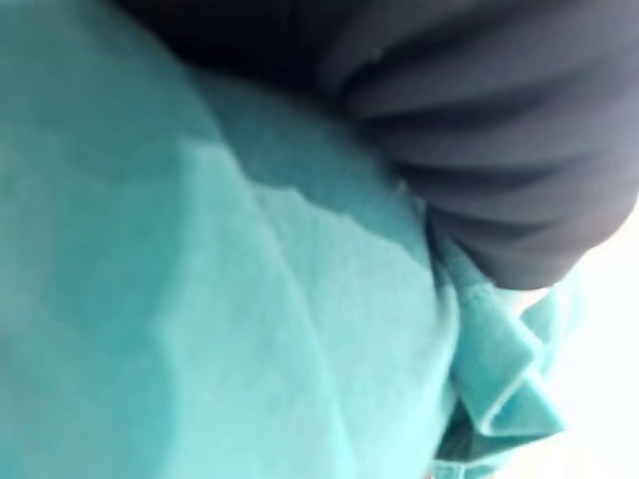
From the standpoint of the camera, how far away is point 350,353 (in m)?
0.056

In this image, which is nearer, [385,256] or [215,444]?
[215,444]

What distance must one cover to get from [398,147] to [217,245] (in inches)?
1.68

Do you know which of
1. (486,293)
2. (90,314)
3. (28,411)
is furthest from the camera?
(486,293)

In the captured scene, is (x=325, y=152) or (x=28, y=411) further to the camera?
(x=325, y=152)

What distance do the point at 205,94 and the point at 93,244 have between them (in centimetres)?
3.5

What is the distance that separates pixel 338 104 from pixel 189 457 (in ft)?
0.225

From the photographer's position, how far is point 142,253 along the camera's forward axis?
0.060m

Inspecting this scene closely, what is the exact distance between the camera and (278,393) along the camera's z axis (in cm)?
4.8

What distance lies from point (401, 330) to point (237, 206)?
0.136 feet

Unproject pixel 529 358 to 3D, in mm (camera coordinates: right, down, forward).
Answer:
(47, 26, 71)

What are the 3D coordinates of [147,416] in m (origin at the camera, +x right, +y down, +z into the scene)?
(-0.032, 0.029, 0.053)

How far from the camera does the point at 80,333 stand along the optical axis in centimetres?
5.3

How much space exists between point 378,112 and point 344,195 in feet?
0.059

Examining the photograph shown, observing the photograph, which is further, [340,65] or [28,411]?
[340,65]

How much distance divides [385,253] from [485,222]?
2.7 cm

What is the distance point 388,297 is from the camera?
6.3cm

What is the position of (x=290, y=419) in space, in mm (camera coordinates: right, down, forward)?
(-6, 27, 48)

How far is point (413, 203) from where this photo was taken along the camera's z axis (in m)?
0.072

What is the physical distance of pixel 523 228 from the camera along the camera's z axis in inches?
2.73

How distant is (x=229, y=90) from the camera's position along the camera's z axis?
0.184ft

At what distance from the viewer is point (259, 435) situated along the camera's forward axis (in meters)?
0.045

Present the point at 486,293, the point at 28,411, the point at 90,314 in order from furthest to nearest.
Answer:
the point at 486,293, the point at 90,314, the point at 28,411
